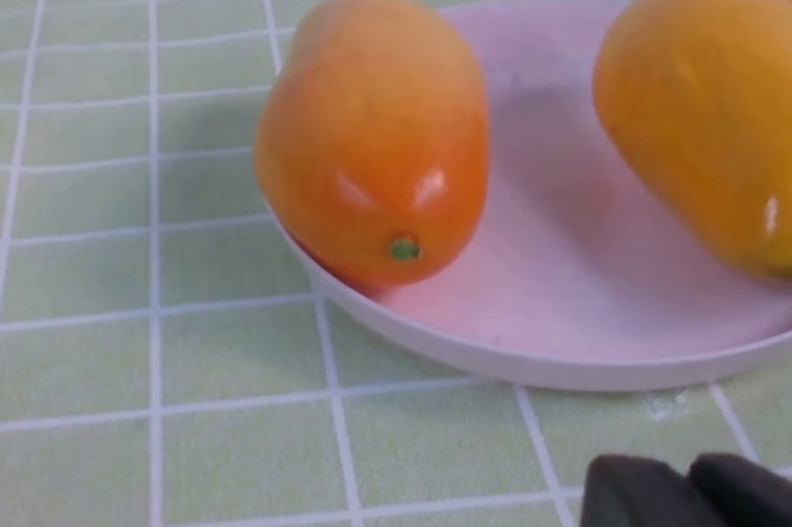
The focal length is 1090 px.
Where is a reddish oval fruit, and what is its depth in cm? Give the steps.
Pixel: (374, 131)
Endpoints: (271, 94), (485, 188)
Size in pixels = √((485 - 271)² + (188 - 94)²) = 234 px
Real size ≈ 6.6 cm
Depth = focal length × real size / size in pixels = 1090 × 6.6 / 234 = 30.7 cm
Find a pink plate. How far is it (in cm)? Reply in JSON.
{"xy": [546, 292], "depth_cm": 31.2}
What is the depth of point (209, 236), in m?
0.348
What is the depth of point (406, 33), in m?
0.315
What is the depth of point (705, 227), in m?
0.292
